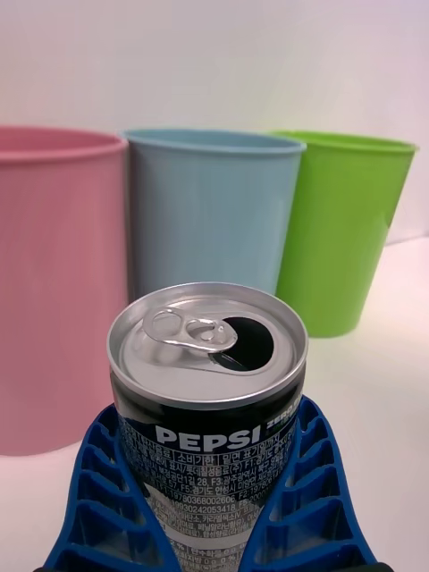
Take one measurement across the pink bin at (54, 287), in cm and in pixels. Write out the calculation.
Physical size ~ 26.1 cm
Edge pixels: (63, 130), (63, 447)
Size in pixels = 447 - 130 = 317 px
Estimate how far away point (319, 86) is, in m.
0.453
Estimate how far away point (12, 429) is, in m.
0.254
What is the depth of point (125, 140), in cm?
25.0
